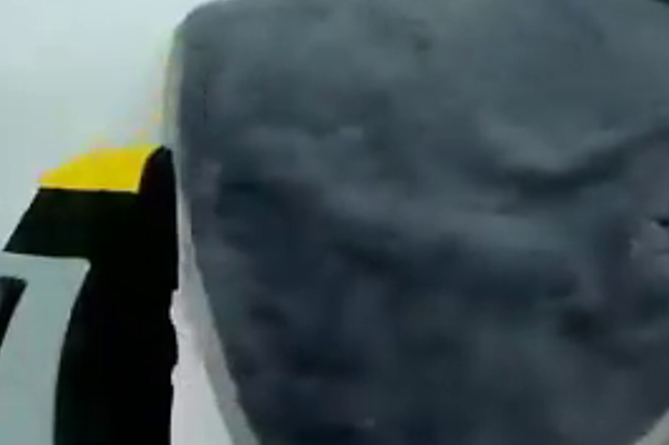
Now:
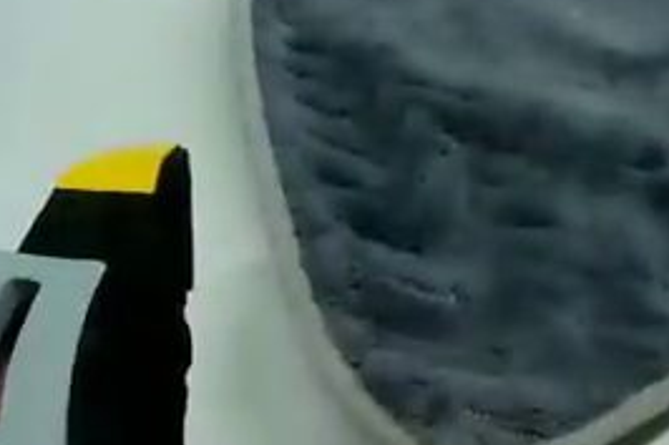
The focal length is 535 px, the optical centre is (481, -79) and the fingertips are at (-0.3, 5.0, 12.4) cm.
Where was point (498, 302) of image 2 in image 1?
[419, 429]
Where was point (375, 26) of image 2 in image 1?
[299, 160]
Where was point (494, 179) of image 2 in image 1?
[414, 316]
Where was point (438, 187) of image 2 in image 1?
[362, 327]
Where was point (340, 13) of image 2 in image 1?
[266, 147]
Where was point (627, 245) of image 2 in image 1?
[533, 378]
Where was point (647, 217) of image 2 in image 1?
[559, 345]
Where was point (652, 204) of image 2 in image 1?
[564, 333]
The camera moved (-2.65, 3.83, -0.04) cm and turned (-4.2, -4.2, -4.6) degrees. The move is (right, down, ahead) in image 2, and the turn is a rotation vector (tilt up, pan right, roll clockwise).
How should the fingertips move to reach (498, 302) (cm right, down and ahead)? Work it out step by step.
Match in image 1: (419, 429)
Lens distortion: too large to triangulate
Depth: about 11.0 cm
Right of the camera: about 0.4 cm
Down from the camera: about 9.6 cm
Offset = (right, down, depth) - fingertips = (0.4, 9.6, 11.0) - (-0.3, 5.0, 12.4) = (0.7, 4.6, -1.4) cm
If I closed now, would that point be between the fingertips? no
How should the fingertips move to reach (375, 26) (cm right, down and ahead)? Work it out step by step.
Match in image 1: (299, 160)
Lens distortion: too large to triangulate
Depth: about 21.3 cm
Right of the camera = (x - centre x) * depth / focal length = (375 - 481) * 21.3 / 535 = -4.2 cm
Down from the camera = (y - centre y) * depth / focal length = (26 - (-79)) * 21.3 / 535 = 4.2 cm
Offset = (right, down, depth) - fingertips = (-4.2, 4.2, 21.3) - (-0.3, 5.0, 12.4) = (-3.9, -0.8, 8.9) cm
If I closed now, would that point be between the fingertips? no
